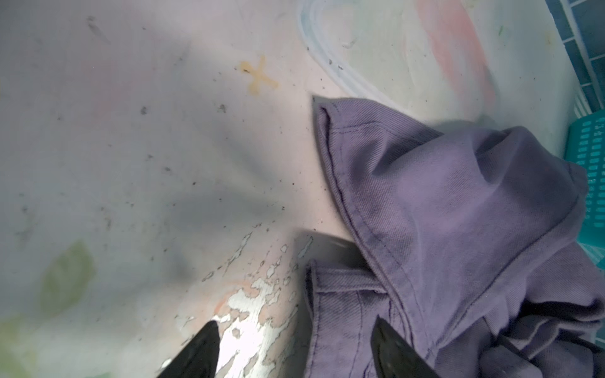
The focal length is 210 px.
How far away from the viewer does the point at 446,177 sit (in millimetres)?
166

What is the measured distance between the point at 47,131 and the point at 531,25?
510mm

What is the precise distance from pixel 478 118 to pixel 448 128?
6.1cm

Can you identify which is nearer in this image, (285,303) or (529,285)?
(285,303)

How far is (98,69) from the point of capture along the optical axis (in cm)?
9.4

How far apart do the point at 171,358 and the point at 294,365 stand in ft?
0.256

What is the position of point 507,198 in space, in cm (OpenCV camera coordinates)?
(18.6, -0.3, 18.6)

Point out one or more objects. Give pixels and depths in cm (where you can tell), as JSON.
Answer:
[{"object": "trousers", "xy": [442, 213], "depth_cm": 17.0}, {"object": "table", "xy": [131, 163], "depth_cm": 10.1}, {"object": "basket", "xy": [589, 163]}]

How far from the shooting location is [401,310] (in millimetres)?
137

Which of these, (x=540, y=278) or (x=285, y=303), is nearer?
(x=285, y=303)

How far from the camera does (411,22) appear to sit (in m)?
0.182

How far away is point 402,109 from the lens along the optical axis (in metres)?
0.182

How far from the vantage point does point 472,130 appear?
7.55 inches

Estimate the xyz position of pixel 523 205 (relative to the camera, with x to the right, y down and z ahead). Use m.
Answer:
(0.199, 0.002, 0.185)

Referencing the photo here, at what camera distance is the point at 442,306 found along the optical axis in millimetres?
173

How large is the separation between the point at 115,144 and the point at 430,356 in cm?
24.9

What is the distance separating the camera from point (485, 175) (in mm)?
185

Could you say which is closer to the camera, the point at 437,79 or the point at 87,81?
the point at 87,81
